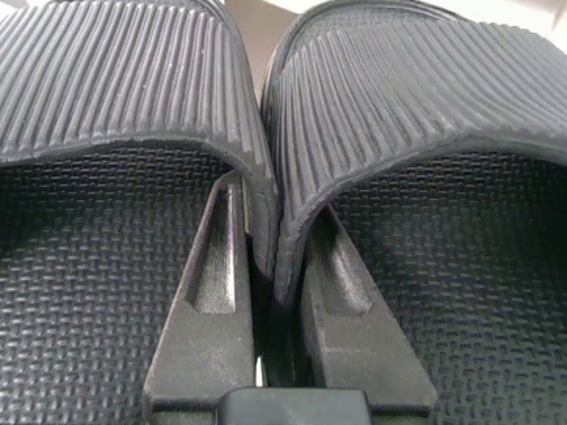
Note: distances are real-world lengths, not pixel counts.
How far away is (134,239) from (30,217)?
0.036 m

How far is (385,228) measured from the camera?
139 millimetres

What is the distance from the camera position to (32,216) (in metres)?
0.135

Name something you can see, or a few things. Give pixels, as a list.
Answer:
- black slippers (132, 102)

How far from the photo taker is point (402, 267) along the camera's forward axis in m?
0.137

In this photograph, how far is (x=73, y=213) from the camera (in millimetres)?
141

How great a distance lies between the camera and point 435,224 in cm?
14.8

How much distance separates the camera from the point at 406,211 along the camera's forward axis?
143 millimetres

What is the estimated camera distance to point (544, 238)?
6.10 inches

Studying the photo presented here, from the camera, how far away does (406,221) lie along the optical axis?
142 millimetres

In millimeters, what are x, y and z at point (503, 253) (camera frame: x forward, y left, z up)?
(152, -73, -13)

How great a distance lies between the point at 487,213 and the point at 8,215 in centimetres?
16.0

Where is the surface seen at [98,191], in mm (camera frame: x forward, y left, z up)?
(144, 65, 7)
